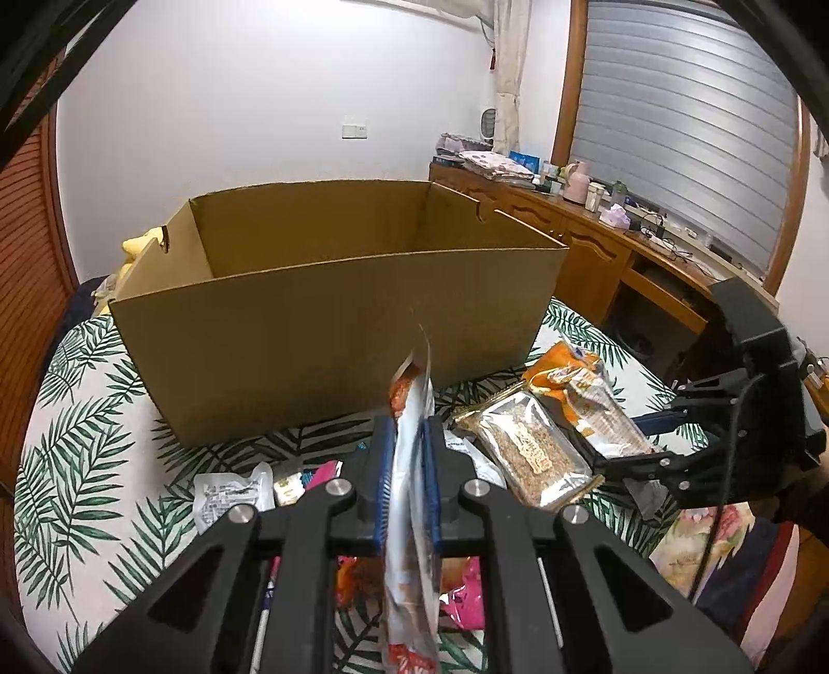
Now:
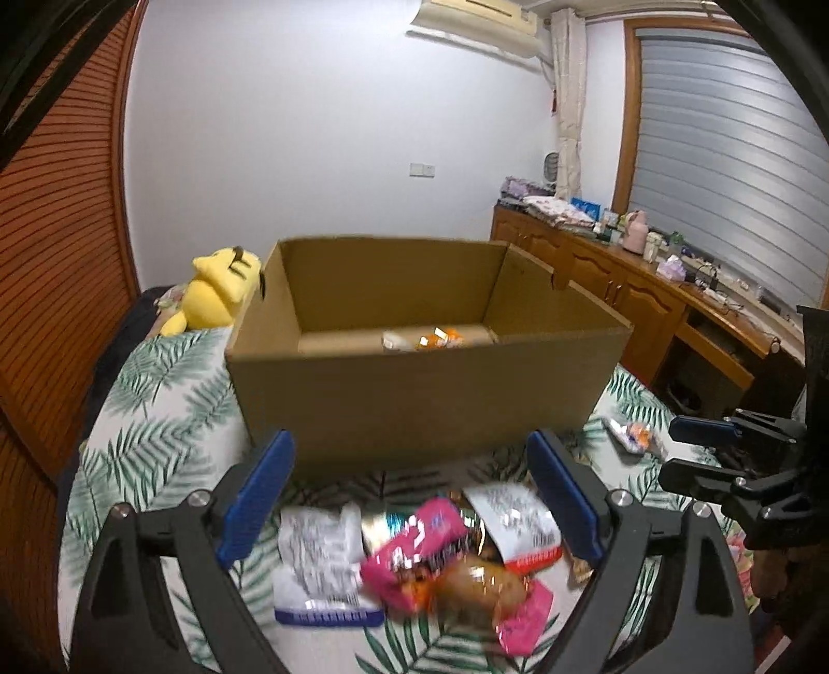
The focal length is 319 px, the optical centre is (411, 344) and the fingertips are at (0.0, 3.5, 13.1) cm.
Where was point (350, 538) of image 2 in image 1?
[261, 502]
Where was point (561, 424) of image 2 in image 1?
[497, 359]
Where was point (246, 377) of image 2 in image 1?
[131, 316]
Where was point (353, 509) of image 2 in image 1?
[264, 469]
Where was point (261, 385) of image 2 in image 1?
[149, 323]
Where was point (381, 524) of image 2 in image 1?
[295, 482]
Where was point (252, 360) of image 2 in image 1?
[138, 296]
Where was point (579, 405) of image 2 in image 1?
[516, 337]
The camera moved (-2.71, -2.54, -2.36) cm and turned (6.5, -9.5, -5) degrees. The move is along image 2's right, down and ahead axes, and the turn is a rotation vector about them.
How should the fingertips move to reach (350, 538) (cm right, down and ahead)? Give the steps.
Same point in image 1: (261, 502)
Lens distortion: too large to triangulate
Depth by eye ≈ 17.3 cm
Right of the camera ≈ -3.9 cm
Down from the camera ≈ 12.4 cm
From the fingertips = (right, down, depth) − fingertips = (-3.9, 12.4, 17.3) − (0.0, 3.5, 13.1) = (-3.9, 8.9, 4.2) cm
If I closed now, would that point be between the fingertips? no
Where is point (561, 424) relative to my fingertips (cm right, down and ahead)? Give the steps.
Same point in image 1: (497, 359)
Lens distortion: too large to triangulate
Depth by eye ≈ 27.5 cm
Right of the camera ≈ 14.4 cm
Down from the camera ≈ 7.6 cm
From the fingertips = (right, down, depth) − fingertips = (14.4, 7.6, 27.5) − (0.0, 3.5, 13.1) = (14.4, 4.1, 14.4) cm
If I closed now, would that point be between the fingertips? no
